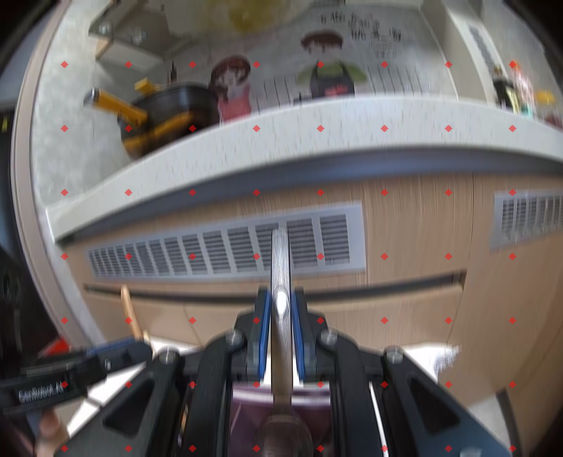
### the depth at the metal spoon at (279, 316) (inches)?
4.5

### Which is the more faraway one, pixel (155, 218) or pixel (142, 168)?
pixel (155, 218)

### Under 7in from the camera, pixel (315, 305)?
No.

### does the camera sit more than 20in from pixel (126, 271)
No.

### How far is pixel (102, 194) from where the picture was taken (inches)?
10.5

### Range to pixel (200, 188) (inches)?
9.9

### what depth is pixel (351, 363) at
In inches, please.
2.5

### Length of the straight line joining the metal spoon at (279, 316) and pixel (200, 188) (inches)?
7.8

